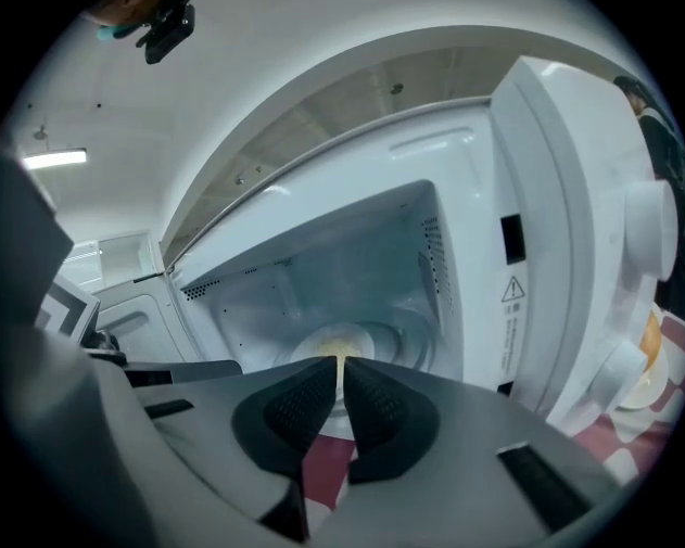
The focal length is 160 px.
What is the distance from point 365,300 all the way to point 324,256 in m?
0.135

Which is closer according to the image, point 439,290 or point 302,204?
point 302,204

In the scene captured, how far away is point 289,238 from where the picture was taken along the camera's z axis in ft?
0.403

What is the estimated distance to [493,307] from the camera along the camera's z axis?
6.1 cm

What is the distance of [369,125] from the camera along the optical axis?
0.195 feet

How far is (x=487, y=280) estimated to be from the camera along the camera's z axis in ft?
0.196

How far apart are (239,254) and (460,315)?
0.143m

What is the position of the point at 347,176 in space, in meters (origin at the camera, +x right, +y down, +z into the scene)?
(0.003, -0.046, 0.070)

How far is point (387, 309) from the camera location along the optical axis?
13.24 inches

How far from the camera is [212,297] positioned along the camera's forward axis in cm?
20.4

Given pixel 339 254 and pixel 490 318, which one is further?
pixel 339 254

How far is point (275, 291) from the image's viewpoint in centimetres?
35.1

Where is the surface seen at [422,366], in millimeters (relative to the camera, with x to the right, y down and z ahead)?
(89, 103, 158)

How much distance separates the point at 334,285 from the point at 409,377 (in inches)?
12.23

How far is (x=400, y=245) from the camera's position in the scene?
30.8cm

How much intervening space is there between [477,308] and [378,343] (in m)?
0.188

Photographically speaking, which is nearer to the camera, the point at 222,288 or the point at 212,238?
the point at 212,238

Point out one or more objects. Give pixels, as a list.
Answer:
- microwave [561,180]
- label [514,289]
